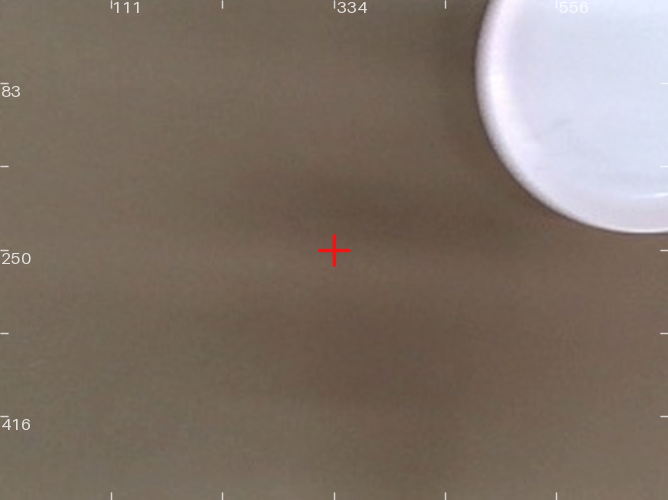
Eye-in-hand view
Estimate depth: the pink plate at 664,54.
about 17.8 in
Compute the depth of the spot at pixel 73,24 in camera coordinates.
about 18.7 in
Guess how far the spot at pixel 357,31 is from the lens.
about 18.3 in
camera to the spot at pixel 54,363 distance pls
about 22.1 in
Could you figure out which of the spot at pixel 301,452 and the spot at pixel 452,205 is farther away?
the spot at pixel 301,452
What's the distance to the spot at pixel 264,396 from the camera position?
about 22.1 in
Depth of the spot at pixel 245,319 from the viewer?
about 21.3 in
